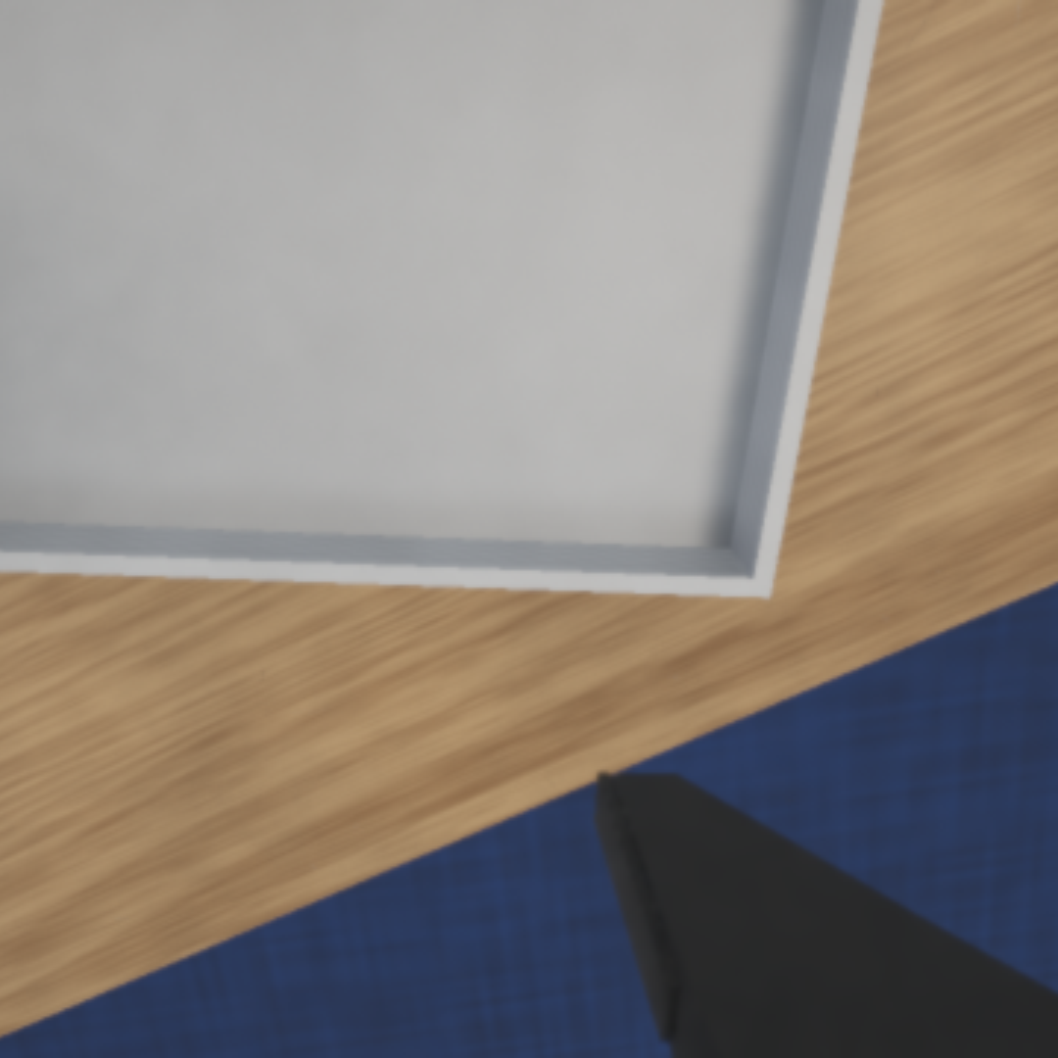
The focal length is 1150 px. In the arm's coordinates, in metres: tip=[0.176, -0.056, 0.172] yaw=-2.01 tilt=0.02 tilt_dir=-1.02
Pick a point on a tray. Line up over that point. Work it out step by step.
Tray: pixel (345, 283)
Where the gripper would land: (319, 363)
Offset right in the image ≈ 0.007 m
Offset up in the image ≈ 0.019 m
Image right, in the arm's axes = (cos(yaw), sin(yaw)) = (cos(-2.01), sin(-2.01)) = (-0.425, -0.905)
Image up, in the arm's axes = (-sin(yaw), cos(yaw)) = (0.905, -0.425)
Move = offset right · image right + offset up · image up = 0.007 · (-0.425, -0.905) + 0.019 · (0.905, -0.425) = (0.014, -0.014) m
Goal = tip + move = (0.176, -0.056) + (0.014, -0.014) = (0.190, -0.070) m
Length of the move = √(0.014² + (-0.014)²) = 0.01980 m
Lined up already (within 0.02 m)? 0.01980 < 0.02, so yes
